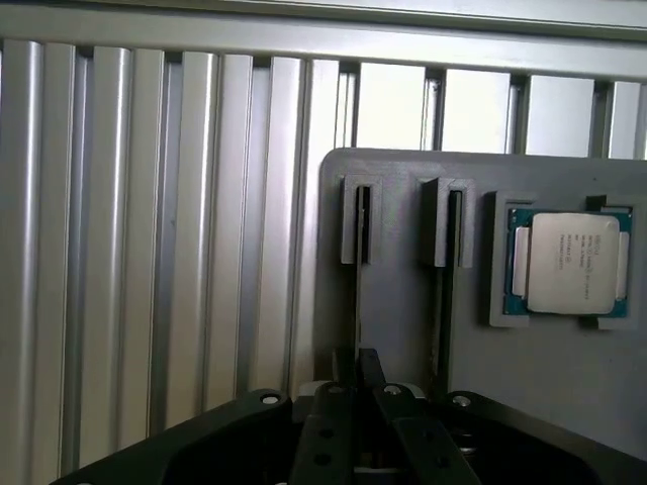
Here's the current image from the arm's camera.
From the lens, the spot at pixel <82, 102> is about 18.2 centimeters away.
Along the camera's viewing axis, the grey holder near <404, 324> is 17.6 centimeters out.
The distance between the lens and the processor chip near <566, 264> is 16.3 centimeters.
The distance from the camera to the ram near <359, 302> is 17.1 centimeters.
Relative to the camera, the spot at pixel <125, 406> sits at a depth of 18.3 centimeters.
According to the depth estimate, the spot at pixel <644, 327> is 17.9 centimeters from the camera.
